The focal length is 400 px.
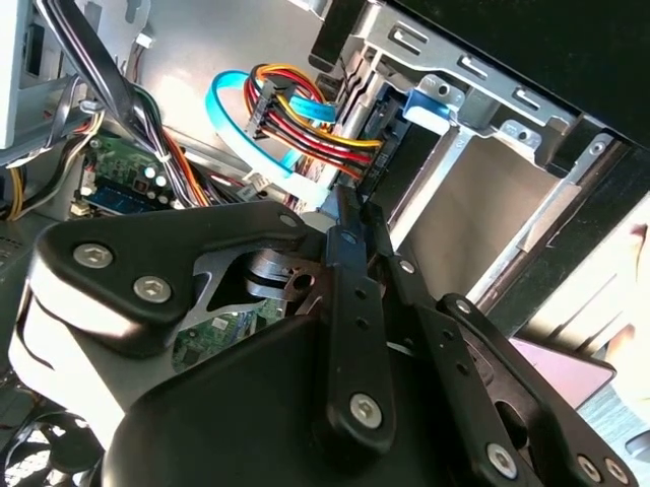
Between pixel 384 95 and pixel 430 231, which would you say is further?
pixel 430 231

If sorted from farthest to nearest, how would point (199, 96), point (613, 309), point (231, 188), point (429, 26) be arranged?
point (613, 309), point (199, 96), point (231, 188), point (429, 26)

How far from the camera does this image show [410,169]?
0.161m

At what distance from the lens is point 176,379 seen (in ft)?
0.212

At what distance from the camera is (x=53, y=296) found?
69 millimetres

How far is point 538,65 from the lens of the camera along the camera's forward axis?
0.122m

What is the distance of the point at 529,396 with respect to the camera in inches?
3.65

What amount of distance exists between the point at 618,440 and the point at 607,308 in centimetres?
45.7

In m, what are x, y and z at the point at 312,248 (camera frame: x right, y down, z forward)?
(-0.003, 0.002, 0.118)

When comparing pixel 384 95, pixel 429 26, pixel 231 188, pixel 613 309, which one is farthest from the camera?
pixel 613 309

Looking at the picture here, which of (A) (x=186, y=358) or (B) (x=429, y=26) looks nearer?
(B) (x=429, y=26)

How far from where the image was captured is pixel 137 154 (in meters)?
0.299

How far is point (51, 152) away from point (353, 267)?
0.974 ft

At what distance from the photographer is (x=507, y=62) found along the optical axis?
122 millimetres

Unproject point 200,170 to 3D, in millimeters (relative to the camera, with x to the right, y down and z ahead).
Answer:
(-79, -45, 257)

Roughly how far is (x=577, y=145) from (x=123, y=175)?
294 millimetres

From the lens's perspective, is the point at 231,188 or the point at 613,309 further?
the point at 613,309

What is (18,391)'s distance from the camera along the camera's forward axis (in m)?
0.340

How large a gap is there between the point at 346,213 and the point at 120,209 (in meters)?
0.213

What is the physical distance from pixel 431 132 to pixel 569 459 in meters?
0.114

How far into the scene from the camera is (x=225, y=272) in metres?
0.102

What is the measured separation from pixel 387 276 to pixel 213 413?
0.228ft

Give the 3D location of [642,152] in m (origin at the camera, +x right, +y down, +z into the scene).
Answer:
(0.109, -0.030, 0.136)
